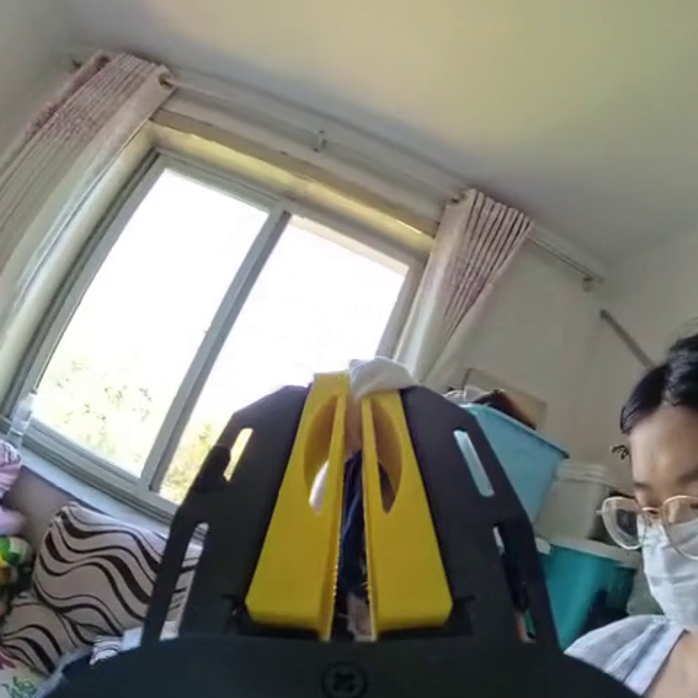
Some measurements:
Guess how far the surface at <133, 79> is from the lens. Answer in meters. ~1.95 metres
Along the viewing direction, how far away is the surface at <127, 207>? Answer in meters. ~2.14 metres
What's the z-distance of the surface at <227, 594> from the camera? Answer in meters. ~0.06 metres
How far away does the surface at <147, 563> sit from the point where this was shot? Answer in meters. ~1.23 metres
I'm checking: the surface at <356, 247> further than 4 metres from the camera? no
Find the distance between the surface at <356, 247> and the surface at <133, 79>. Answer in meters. ~1.73 metres
